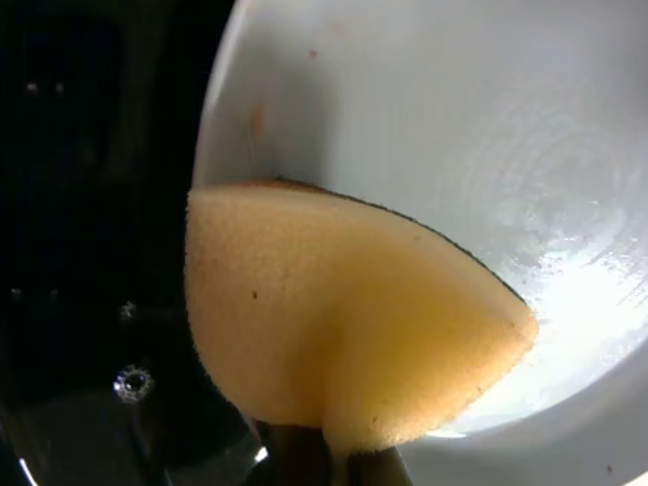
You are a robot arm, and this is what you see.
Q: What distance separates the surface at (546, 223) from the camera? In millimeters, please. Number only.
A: 138
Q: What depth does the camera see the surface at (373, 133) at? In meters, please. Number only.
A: 0.107
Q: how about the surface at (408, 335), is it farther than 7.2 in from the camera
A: No
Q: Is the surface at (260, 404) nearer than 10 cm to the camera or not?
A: Yes
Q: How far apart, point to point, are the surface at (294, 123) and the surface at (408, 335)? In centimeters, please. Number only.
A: 4.7
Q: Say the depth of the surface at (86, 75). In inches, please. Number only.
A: 3.2
